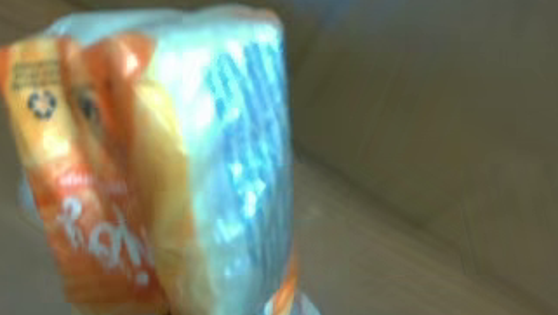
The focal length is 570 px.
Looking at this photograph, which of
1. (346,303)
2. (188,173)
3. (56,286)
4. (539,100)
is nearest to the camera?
(188,173)

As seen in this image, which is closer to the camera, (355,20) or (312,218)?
(355,20)

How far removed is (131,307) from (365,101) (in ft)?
0.96

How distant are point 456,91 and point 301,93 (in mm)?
106

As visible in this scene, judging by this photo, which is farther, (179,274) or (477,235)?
(477,235)

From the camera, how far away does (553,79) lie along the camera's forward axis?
29.5cm

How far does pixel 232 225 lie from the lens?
0.08 meters

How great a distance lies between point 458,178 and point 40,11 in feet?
1.06

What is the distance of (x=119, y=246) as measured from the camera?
0.09 m

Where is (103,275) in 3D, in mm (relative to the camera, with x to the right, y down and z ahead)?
(-29, 20, 92)

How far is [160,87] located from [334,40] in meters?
0.28

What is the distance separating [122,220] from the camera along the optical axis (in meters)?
0.09

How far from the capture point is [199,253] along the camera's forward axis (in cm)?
7.7

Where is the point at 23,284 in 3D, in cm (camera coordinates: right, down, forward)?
(-15.3, 7.6, 32.7)

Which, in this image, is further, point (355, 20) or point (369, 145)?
point (369, 145)

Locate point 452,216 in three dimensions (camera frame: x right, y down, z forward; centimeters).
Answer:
(12.3, 4.2, 41.5)

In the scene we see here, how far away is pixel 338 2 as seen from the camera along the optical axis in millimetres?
320

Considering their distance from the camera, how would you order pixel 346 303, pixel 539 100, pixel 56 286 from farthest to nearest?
pixel 346 303 → pixel 56 286 → pixel 539 100

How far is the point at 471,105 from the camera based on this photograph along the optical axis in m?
0.33

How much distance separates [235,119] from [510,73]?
0.847 feet

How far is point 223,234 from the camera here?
8.0cm

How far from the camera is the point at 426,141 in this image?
0.37 m

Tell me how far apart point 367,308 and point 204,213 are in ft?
1.13
